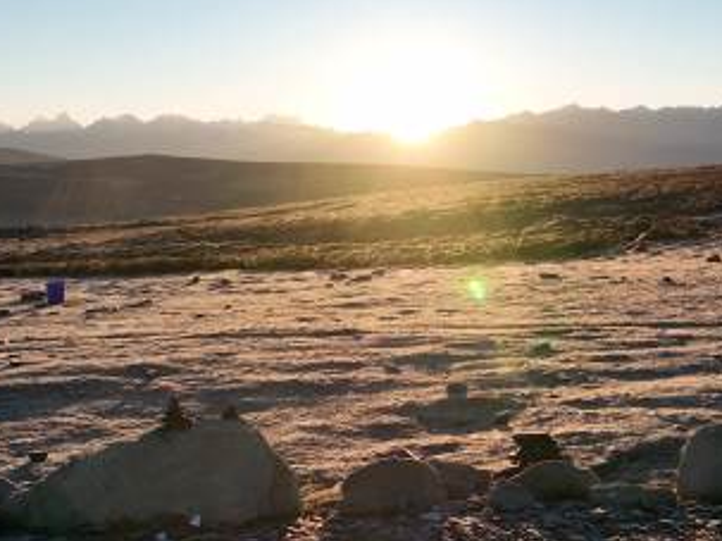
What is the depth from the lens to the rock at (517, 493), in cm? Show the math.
Opposite edges: (488, 501), (539, 502)
Actual size parallel to the image plane ≈ 39.9 cm
Size in pixels = √((539 - 488)² + (502 - 501)²) = 51 px
Focal length ≈ 1190 px
Depth = focal length × actual size / size in pixels = 1190 × 39.9 / 51 = 931.0 cm
